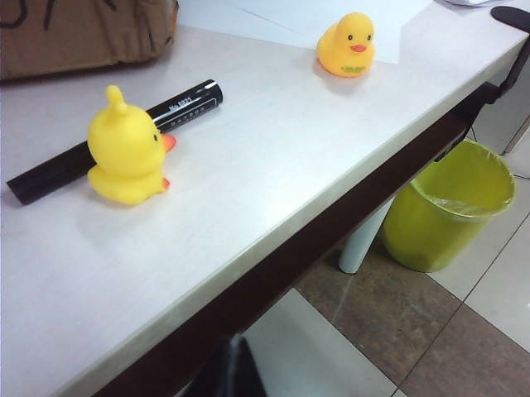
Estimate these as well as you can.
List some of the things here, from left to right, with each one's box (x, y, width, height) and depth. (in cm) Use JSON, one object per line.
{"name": "black marker", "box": [7, 79, 216, 125], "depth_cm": 20.8}
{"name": "yellow rubber duck", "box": [88, 85, 88, 119], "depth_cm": 17.9}
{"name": "white paper sheet", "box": [178, 0, 253, 64], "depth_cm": 35.0}
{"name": "yellow rubber duck", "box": [317, 12, 58, 65], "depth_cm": 27.8}
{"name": "yellow trash bin", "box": [383, 139, 132, 133], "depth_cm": 79.3}

